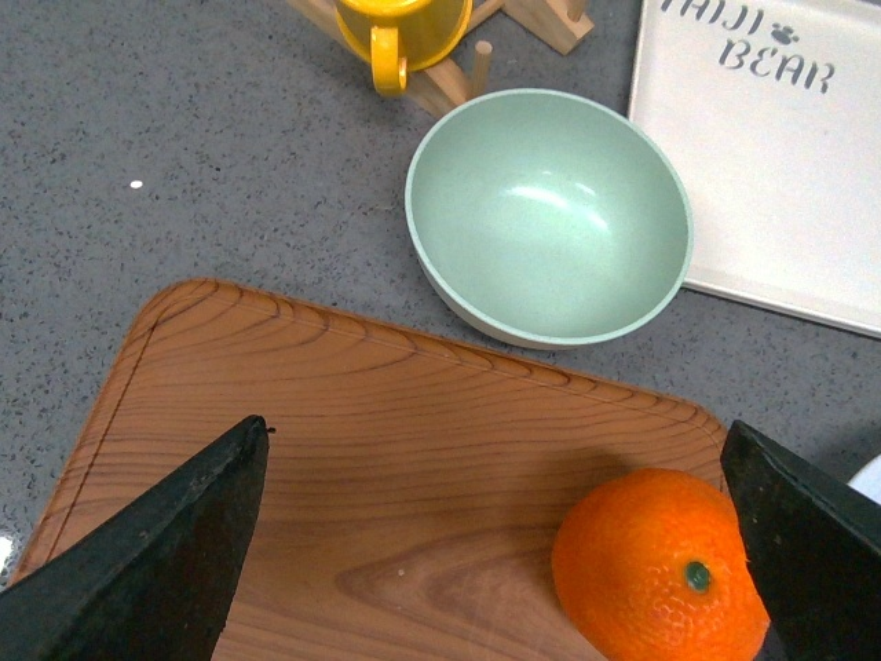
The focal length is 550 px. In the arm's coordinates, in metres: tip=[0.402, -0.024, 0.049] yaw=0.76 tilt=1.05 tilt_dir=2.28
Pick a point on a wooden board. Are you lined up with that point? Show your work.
Wooden board: at (432, 460)
Going straight down, the gripper lands at: (422, 562)
Error right in the picture ≈ 0.003 m
Error up in the picture ≈ 0.043 m
Picture right, in the arm's axes = (cos(yaw), sin(yaw)) = (cos(0.76), sin(0.76)) = (0.725, 0.689)
Picture up, in the arm's axes = (-sin(yaw), cos(yaw)) = (-0.689, 0.725)
Move = error right × picture right + error up × picture up = 0.003 × (0.725, 0.689) + 0.043 × (-0.689, 0.725) = (-0.027, 0.033) m
New position = tip + move = (0.402, -0.024) + (-0.027, 0.033) = (0.375, 0.009) m
Length of the move = √((-0.027)² + 0.033²) = 0.043 m
Lined up (within 0.02 m)? 0.043 ≥ 0.02, so no
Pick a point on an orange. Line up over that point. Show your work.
Orange: at (653, 581)
Going straight down, the gripper lands at: (422, 562)
Error right in the picture ≈ 0.070 m
Error up in the picture ≈ -0.013 m
Picture right, in the arm's axes = (cos(yaw), sin(yaw)) = (cos(0.76), sin(0.76)) = (0.725, 0.689)
Picture up, in the arm's axes = (-sin(yaw), cos(yaw)) = (-0.689, 0.725)
Move = error right × picture right + error up × picture up = 0.070 × (0.725, 0.689) + (-0.013) × (-0.689, 0.725) = (0.060, 0.039) m
New position = tip + move = (0.402, -0.024) + (0.060, 0.039) = (0.462, 0.015) m
Length of the move = √(0.060² + 0.039²) = 0.072 m
Lined up before the move (within 0.02 m)? 0.072 ≥ 0.02, so no
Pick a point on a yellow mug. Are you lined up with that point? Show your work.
Yellow mug: at (402, 35)
Going straight down, the gripper lands at: (422, 562)
Error right in the picture ≈ -0.025 m
Error up in the picture ≈ 0.221 m
Picture right, in the arm's axes = (cos(yaw), sin(yaw)) = (cos(0.76), sin(0.76)) = (0.725, 0.689)
Picture up, in the arm's axes = (-sin(yaw), cos(yaw)) = (-0.689, 0.725)
Move = error right × picture right + error up × picture up = -0.025 × (0.725, 0.689) + 0.221 × (-0.689, 0.725) = (-0.170, 0.143) m
New position = tip + move = (0.402, -0.024) + (-0.170, 0.143) = (0.232, 0.119) m
Length of the move = √((-0.170)² + 0.143²) = 0.222 m
Lined up (within 0.02 m)? 0.222 ≥ 0.02, so no
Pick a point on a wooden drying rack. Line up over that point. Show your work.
Wooden drying rack: at (560, 24)
Going straight down, the gripper lands at: (422, 562)
Error right in the picture ≈ 0.073 m
Error up in the picture ≈ 0.317 m
Picture right, in the arm's axes = (cos(yaw), sin(yaw)) = (cos(0.76), sin(0.76)) = (0.725, 0.689)
Picture up, in the arm's axes = (-sin(yaw), cos(yaw)) = (-0.689, 0.725)
Move = error right × picture right + error up × picture up = 0.073 × (0.725, 0.689) + 0.317 × (-0.689, 0.725) = (-0.165, 0.280) m
New position = tip + move = (0.402, -0.024) + (-0.165, 0.280) = (0.237, 0.256) m
Length of the move = √((-0.165)² + 0.280²) = 0.325 m
Lined up before the move (within 0.02 m)? 0.325 ≥ 0.02, so no
